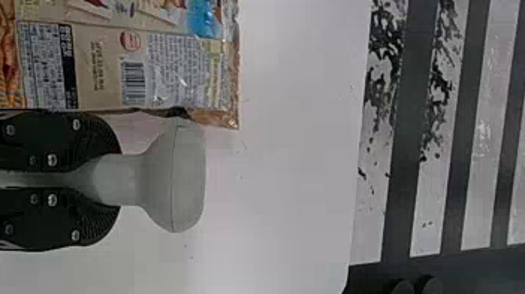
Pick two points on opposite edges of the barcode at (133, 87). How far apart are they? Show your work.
Actual span ≈ 3.2 cm
Endpoints: (133, 63), (133, 105)
Span in pixels = 105 − 63 = 42 px
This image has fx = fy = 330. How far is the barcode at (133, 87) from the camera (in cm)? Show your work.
Depth = focal length × actual span ÷ span in pixels = 330 × 3.2 ÷ 42 = 25.1 cm
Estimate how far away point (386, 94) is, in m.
1.787
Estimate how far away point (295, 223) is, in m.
0.430
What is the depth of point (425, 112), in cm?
201.7
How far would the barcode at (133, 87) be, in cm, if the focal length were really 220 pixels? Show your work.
Depth = focal length × actual span ÷ span in pixels = 220 × 3.2 ÷ 42 = 16.8 cm
